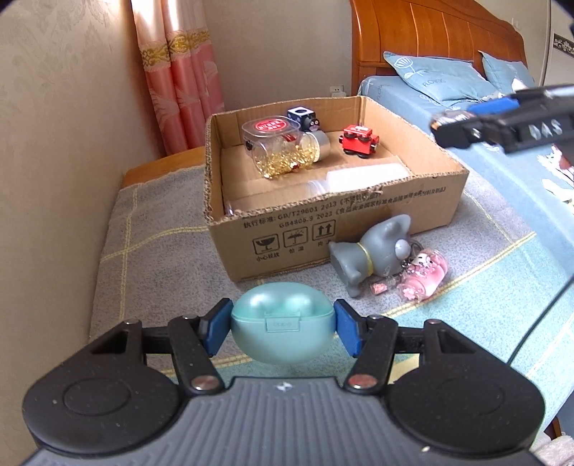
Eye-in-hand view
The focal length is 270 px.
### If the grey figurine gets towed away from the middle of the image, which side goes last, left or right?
left

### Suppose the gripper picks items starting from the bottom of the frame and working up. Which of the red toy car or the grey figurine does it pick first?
the grey figurine

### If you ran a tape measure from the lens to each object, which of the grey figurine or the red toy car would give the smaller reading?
the grey figurine

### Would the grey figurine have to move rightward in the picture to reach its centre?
no

